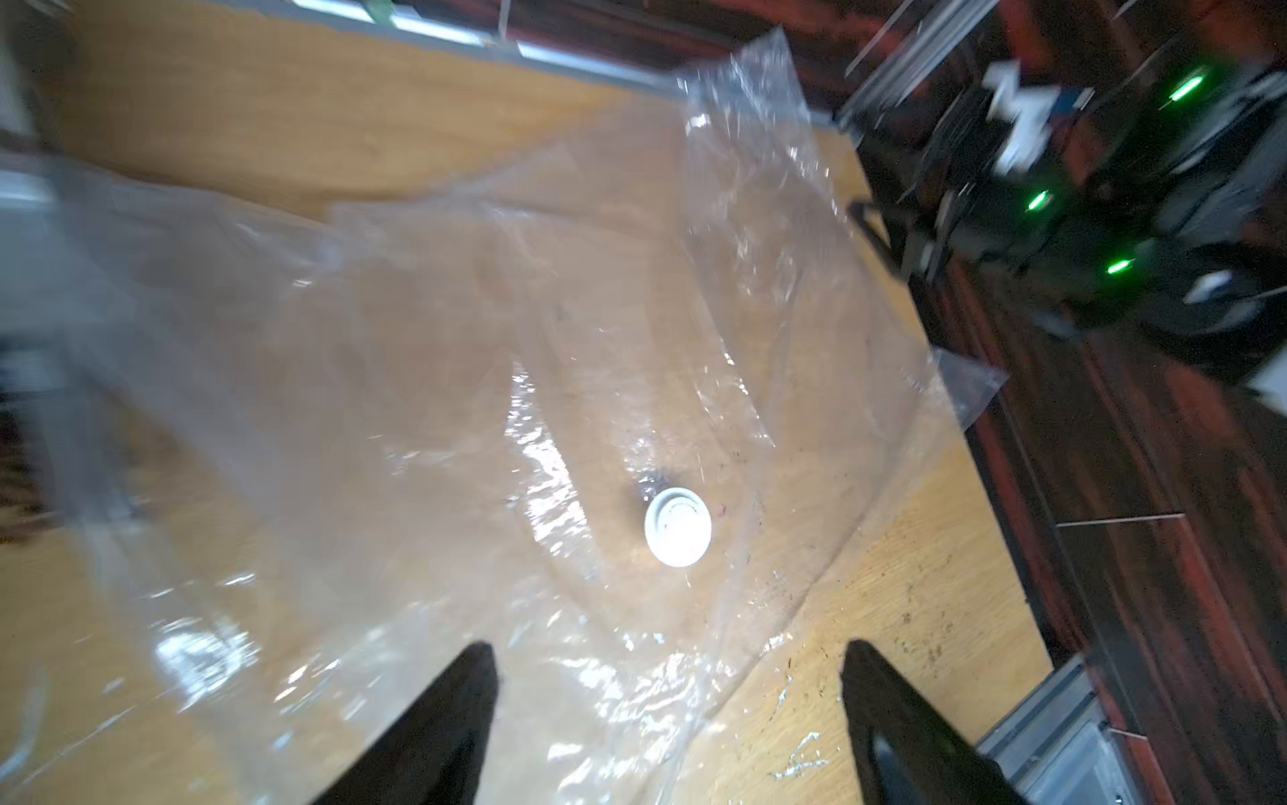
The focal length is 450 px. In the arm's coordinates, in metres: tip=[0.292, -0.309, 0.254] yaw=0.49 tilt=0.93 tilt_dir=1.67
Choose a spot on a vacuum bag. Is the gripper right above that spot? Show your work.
Vacuum bag: pixel (453, 335)
Where the gripper would land: (490, 612)
Offset right in the image ≈ -0.047 m
Offset up in the image ≈ 0.179 m
Image right, in the arm's axes = (cos(yaw), sin(yaw)) = (cos(0.49), sin(0.49)) = (0.882, 0.471)
Image up, in the arm's axes = (-sin(yaw), cos(yaw)) = (-0.471, 0.882)
Move = offset right · image right + offset up · image up = -0.047 · (0.882, 0.471) + 0.179 · (-0.471, 0.882) = (-0.126, 0.136) m
Goal = tip + move = (0.292, -0.309) + (-0.126, 0.136) = (0.166, -0.173) m
Length of the move = √((-0.126)² + 0.136²) = 0.185 m
Lined up (within 0.02 m)? 0.185 ≥ 0.02, so no
